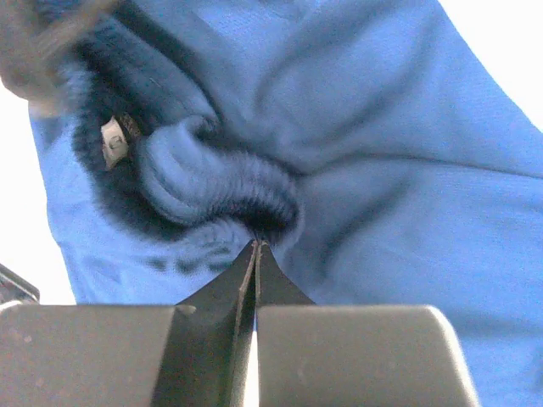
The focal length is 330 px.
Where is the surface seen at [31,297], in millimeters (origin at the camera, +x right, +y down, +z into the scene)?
(-274, 101, 375)

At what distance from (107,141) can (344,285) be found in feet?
0.548

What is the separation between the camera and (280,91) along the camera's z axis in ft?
0.569

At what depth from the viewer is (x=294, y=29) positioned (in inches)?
6.12

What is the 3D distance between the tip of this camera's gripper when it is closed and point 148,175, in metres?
0.077

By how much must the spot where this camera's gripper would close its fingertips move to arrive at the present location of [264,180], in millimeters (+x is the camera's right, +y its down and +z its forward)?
(2, -32, 36)

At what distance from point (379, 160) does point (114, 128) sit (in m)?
0.150

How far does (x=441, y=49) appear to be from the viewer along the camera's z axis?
0.152m

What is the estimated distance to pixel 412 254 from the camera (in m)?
0.196

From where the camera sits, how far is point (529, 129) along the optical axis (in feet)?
0.511

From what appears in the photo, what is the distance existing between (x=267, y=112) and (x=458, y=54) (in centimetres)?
9.5

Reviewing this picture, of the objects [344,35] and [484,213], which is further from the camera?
[484,213]

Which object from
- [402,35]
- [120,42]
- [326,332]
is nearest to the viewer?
[326,332]

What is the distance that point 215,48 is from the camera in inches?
6.56

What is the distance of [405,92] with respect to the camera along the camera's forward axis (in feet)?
0.529

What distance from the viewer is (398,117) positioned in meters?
0.167

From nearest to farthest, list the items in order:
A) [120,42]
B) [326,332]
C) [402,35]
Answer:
[326,332], [402,35], [120,42]

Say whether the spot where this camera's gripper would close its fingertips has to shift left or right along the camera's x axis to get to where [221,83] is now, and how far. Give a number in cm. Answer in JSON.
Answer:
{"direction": "left", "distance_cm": 2.0}

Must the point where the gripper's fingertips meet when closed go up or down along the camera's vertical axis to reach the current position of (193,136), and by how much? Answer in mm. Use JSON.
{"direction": "up", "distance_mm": 55}

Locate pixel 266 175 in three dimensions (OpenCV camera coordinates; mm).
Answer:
(-3, -18, 186)

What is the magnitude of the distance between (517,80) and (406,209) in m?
0.079

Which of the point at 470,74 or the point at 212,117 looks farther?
the point at 212,117

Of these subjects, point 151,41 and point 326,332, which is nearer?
point 326,332

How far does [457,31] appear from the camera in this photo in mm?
148

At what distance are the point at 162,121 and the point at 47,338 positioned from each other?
175 millimetres

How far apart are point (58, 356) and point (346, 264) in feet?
0.632

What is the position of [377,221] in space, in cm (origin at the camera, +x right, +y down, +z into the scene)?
(6.1, 0.8, 19.4)
